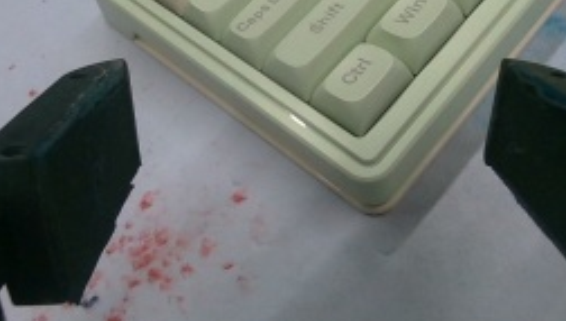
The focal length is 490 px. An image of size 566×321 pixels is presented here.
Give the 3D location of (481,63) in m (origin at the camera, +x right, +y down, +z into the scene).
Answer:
(0.053, -0.026, 0.128)

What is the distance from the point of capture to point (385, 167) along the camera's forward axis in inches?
4.79

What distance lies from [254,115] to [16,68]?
12.9 centimetres

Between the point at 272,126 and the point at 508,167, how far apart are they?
0.065 m

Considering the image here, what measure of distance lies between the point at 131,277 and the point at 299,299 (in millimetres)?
53

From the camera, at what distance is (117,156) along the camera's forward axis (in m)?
0.095

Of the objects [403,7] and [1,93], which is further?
[1,93]

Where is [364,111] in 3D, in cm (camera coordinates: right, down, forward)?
(2.1, -1.3, 12.3)

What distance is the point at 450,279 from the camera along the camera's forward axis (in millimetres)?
125

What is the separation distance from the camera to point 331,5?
136 millimetres

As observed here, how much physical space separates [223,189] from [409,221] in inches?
2.27

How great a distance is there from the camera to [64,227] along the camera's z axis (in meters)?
0.077

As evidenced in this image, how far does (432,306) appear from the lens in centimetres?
12.3

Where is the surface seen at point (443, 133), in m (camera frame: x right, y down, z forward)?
(0.044, -0.008, 0.134)

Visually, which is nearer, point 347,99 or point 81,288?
point 81,288

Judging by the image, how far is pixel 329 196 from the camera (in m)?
0.144

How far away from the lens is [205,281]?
0.470ft

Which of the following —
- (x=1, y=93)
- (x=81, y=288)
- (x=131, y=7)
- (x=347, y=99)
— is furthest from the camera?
(x=1, y=93)

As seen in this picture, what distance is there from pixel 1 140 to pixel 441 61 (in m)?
0.103

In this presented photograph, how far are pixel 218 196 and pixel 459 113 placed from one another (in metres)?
0.076

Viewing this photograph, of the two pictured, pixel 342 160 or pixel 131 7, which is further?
pixel 131 7

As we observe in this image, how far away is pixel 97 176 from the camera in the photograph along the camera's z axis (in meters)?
0.087

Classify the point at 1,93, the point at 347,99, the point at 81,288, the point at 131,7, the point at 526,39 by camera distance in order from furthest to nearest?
the point at 1,93, the point at 131,7, the point at 526,39, the point at 347,99, the point at 81,288
